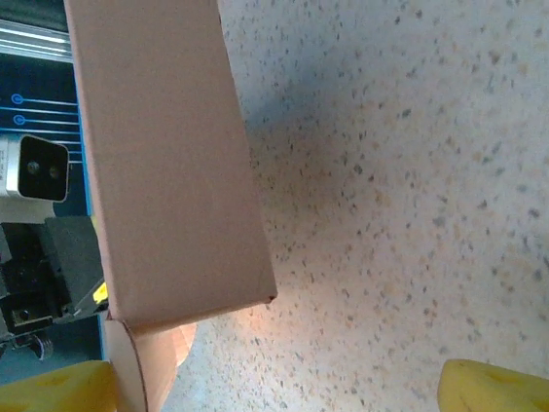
Lining the jaws up with the cardboard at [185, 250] requires a translation of 22 mm left and 29 mm up.
Along the gripper's pointing direction, the cardboard lies ahead of the fingertips by 13 mm.
